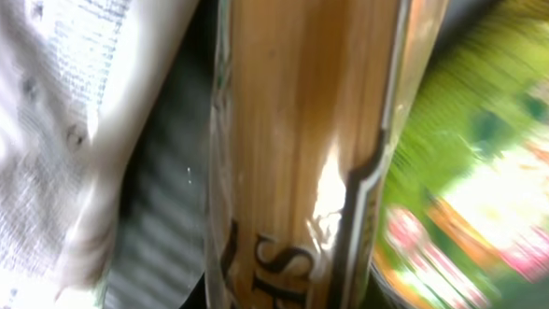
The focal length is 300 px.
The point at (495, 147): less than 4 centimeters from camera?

no

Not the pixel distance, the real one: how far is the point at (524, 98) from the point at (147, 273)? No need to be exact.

In the real scene, the point at (524, 98) and the point at (147, 273) are separated by 17 centimeters, point to point.

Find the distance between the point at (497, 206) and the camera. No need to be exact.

The distance from the camera to the point at (497, 206) is 9 centimeters.

